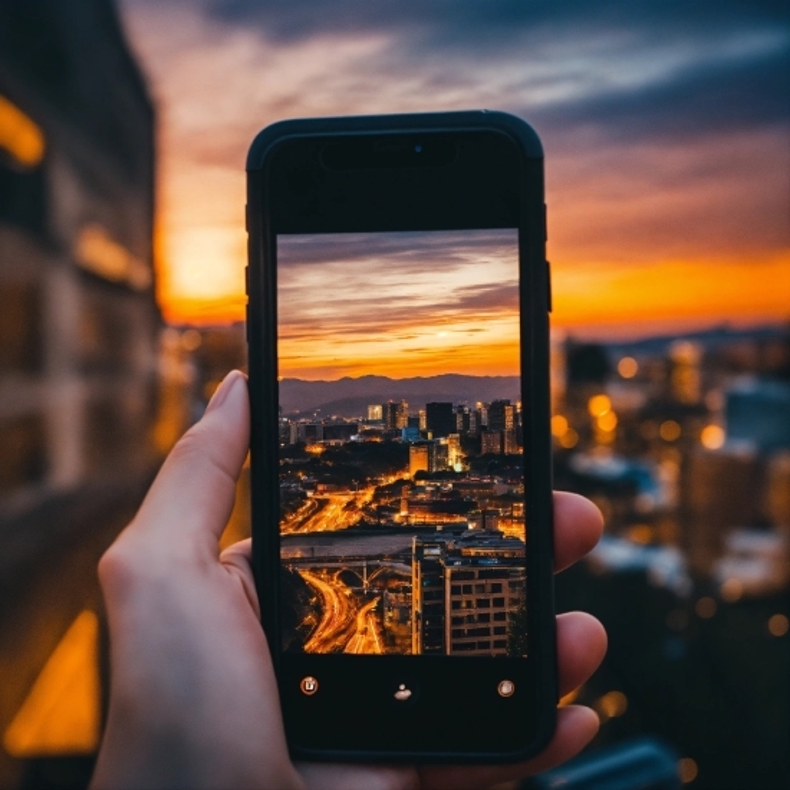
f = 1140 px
Q1. What's the camera's distance to the phone screen?
1) 13.8cm
2) 7.3cm
3) 3.8cm
4) 26.1cm
A1. 4) 26.1cm

Q2. Roughly how far is the smartphone at [402, 433] from the black phone case at [527, 381] in the actual scene?
1) 1.9cm
2) 3.1cm
A2. 2) 3.1cm

Q3. From the camera, how far is the black phone case?
1) 17.5cm
2) 7.8cm
3) 11.7cm
4) 26.2cm
A3. 4) 26.2cm

Q4. I'm checking: the smartphone further than 53cm from the camera?
1) Yes
2) No
A4. 2) No

Q5. What depth does the camera see the surface at [242, 381] at?
1) 26.8cm
2) 15.0cm
3) 48.0cm
A5. 1) 26.8cm

Q6. Depth estimate for the surface at [369, 500], please.
1) 55.7cm
2) 26.3cm
A6. 2) 26.3cm

Q7. If I'm looking through this camera, how far away is the surface at [298, 318]?
1) 40.9cm
2) 63.1cm
3) 26.5cm
4) 97.3cm
A7. 3) 26.5cm

Q8. What is the Euclidean distance between the surface at [369, 500] and the phone screen at [401, 443]?
A8. 1.5cm

